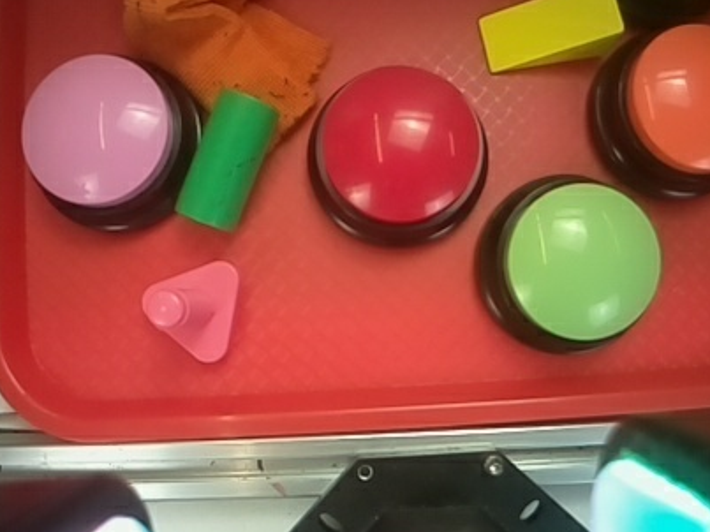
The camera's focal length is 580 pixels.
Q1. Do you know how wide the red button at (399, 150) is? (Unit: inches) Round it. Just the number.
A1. 3

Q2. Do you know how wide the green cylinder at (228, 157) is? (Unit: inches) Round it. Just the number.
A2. 1

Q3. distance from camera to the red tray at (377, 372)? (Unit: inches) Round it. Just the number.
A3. 12

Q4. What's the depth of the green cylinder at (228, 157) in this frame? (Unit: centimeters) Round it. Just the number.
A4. 26

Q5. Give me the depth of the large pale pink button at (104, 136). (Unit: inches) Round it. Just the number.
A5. 10

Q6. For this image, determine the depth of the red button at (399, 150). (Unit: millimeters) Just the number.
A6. 263

